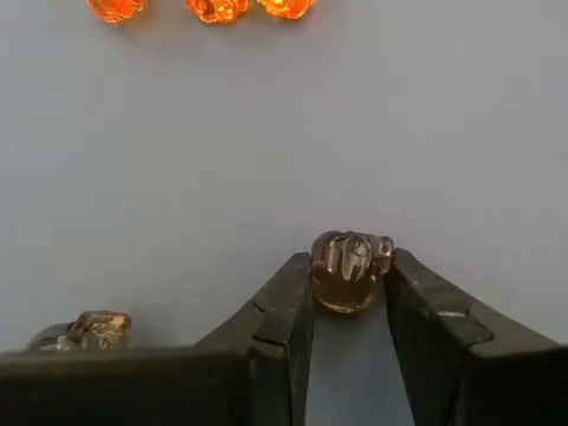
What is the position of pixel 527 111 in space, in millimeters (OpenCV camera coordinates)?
(79, -33, 119)

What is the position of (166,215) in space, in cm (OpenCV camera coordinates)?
(-3.4, 0.1, 11.3)

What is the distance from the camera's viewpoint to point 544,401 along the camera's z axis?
0.040m

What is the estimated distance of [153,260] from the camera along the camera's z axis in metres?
0.110

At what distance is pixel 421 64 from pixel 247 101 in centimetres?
5.9

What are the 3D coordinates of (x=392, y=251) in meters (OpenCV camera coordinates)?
(0.028, 0.010, 0.098)

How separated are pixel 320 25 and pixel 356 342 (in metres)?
0.103

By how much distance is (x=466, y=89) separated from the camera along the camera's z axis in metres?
0.122

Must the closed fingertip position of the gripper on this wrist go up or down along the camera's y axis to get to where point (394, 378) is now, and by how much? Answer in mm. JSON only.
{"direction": "down", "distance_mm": 25}

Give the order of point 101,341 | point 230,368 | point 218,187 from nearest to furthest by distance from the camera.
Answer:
1. point 230,368
2. point 101,341
3. point 218,187

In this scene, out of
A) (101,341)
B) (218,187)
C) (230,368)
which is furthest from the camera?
(218,187)

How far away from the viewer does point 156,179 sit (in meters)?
0.117

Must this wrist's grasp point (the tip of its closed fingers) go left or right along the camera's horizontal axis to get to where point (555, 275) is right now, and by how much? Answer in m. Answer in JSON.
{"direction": "right", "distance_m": 0.061}

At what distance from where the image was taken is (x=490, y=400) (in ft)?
0.167

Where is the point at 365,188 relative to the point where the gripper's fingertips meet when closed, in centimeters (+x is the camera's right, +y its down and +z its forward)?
(0.7, -2.6, 0.5)

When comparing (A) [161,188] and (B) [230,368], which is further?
(A) [161,188]

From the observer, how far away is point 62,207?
11.5cm

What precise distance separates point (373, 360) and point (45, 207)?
10.3 cm

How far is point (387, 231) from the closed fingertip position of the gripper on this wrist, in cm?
1.8

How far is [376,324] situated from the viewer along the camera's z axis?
0.340 ft

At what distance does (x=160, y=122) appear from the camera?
4.79 inches

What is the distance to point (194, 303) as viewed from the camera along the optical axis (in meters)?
0.106

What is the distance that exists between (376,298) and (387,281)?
0.45 inches

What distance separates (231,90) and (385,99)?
0.162ft

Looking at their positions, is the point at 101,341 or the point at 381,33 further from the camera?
the point at 381,33

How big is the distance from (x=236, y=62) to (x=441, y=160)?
0.073 metres
